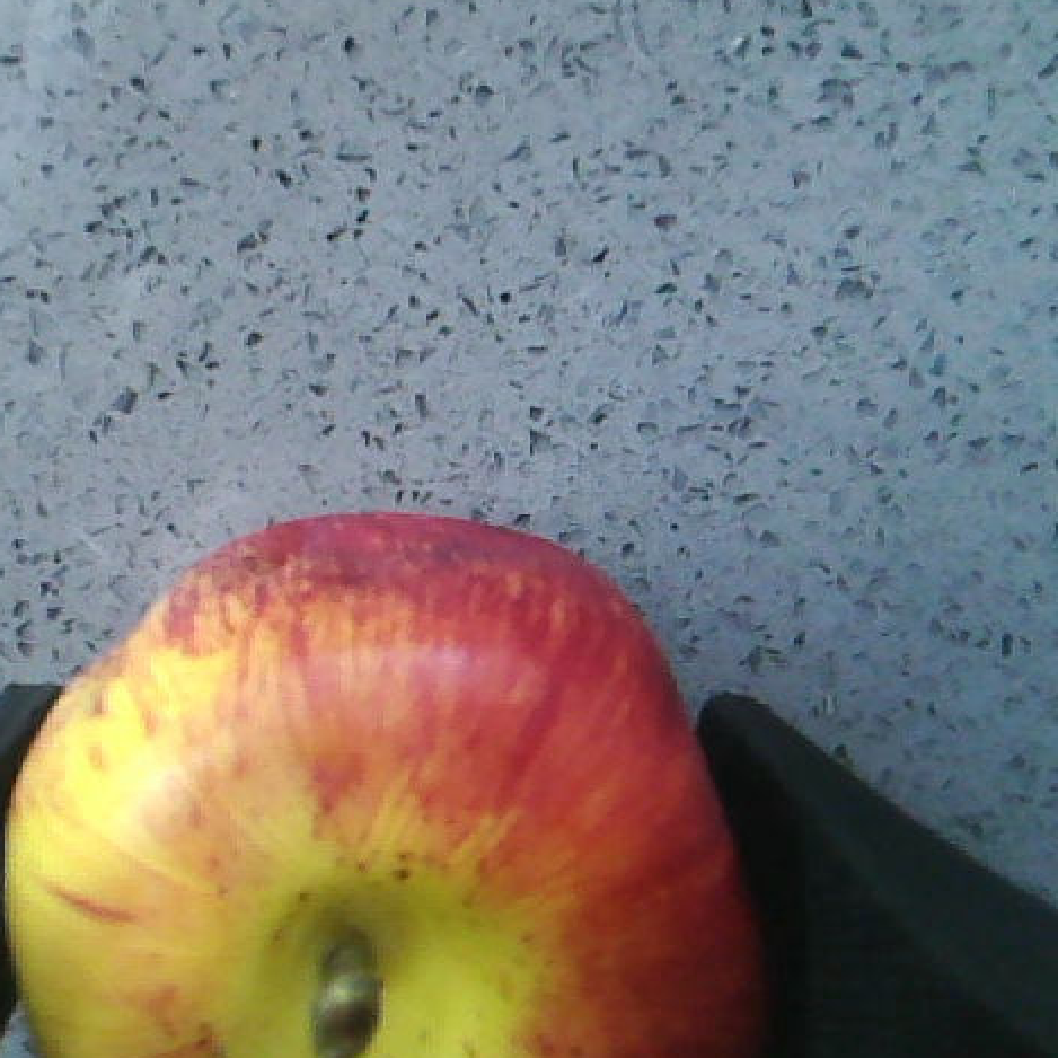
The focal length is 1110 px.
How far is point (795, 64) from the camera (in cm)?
14.7
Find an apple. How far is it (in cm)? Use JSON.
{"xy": [377, 810], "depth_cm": 8.6}
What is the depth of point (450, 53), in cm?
14.2
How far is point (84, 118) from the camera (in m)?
0.14
